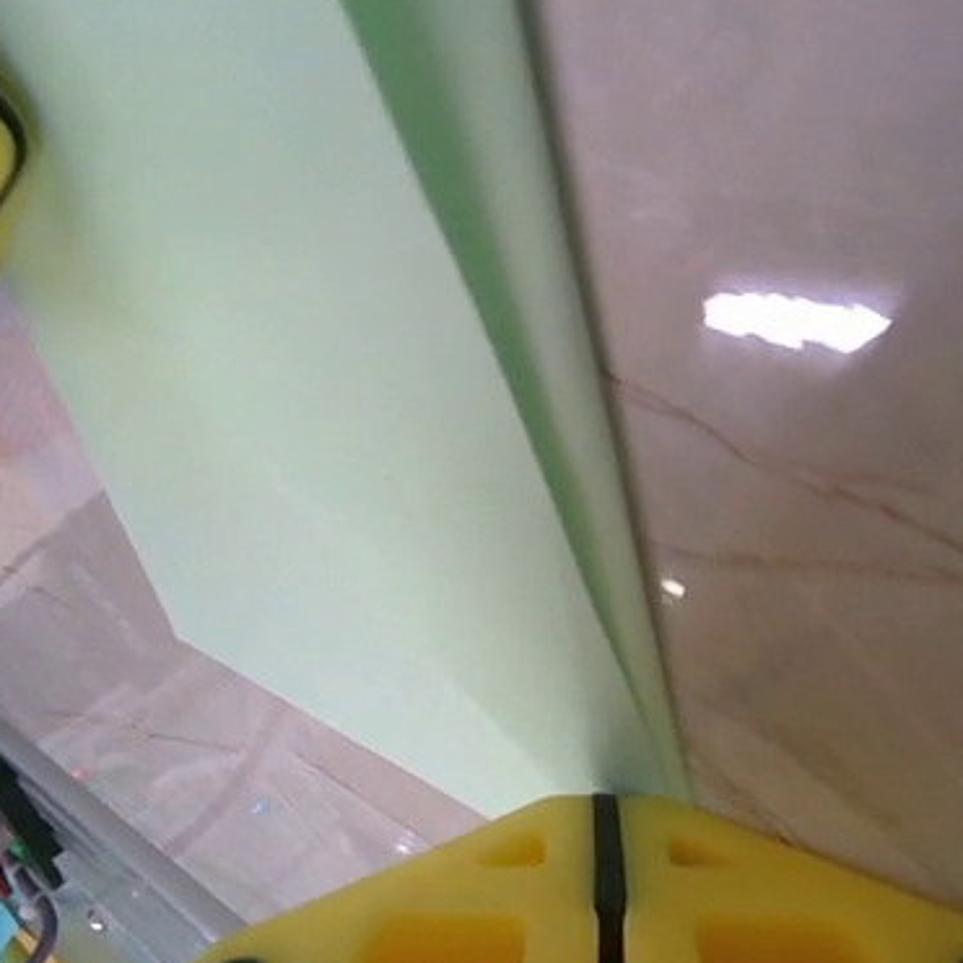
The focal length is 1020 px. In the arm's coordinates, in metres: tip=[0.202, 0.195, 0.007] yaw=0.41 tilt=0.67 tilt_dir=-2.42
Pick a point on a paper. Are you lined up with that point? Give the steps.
Paper: pixel (266, 351)
Where the gripper would land if lowered vertically: (632, 828)
Error right in the picture ≈ -0.041 m
Error up in the picture ≈ 0.037 m
Picture right, in the arm's axes = (cos(yaw), sin(yaw)) = (cos(0.41), sin(0.41)) = (0.917, 0.399)
Picture up, in the arm's axes = (-sin(yaw), cos(yaw)) = (-0.399, 0.917)
Move = error right * picture right + error up * picture up = -0.041 * (0.917, 0.399) + 0.037 * (-0.399, 0.917) = (-0.052, 0.018) m
Target = tip + move = (0.202, 0.195) + (-0.052, 0.018) = (0.150, 0.213) m
Length of the move = sqrt((-0.052)^2 + 0.018^2) = 0.055 m
Lined up (within 0.02 m)? 0.055 >= 0.02, so no
